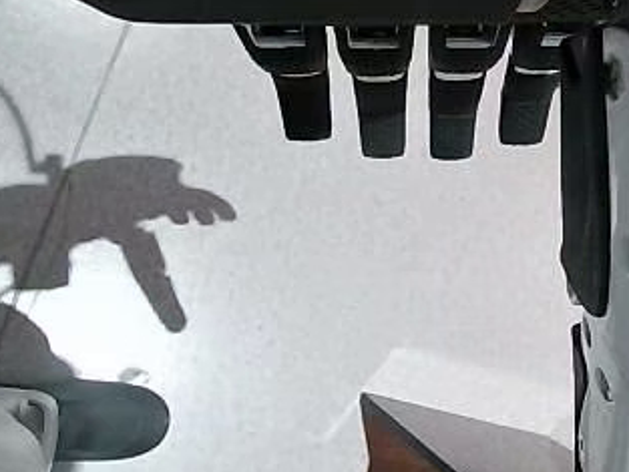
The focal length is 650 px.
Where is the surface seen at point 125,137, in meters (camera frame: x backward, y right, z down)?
(-0.656, -0.175, -0.094)

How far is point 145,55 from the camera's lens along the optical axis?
26.37 inches

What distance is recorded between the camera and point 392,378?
0.721 metres

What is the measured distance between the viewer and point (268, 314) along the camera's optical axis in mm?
684

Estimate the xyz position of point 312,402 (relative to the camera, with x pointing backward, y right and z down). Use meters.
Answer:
(-0.690, 0.002, 0.171)

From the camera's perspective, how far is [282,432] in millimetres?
677

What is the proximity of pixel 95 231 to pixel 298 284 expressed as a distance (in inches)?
7.79

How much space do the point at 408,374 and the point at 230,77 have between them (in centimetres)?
37.4

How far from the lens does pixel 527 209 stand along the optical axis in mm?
805

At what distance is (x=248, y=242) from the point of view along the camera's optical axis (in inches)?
26.98

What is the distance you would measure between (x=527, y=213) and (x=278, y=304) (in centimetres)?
34.3

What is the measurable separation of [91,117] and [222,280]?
0.639 feet

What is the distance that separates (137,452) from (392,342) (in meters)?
0.270

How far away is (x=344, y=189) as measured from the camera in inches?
28.59

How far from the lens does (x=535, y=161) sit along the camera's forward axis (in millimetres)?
822

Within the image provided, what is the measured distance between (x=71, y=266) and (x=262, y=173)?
19.5 cm

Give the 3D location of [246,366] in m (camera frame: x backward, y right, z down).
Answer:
(-0.672, -0.063, 0.128)

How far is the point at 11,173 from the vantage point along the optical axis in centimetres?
62.4
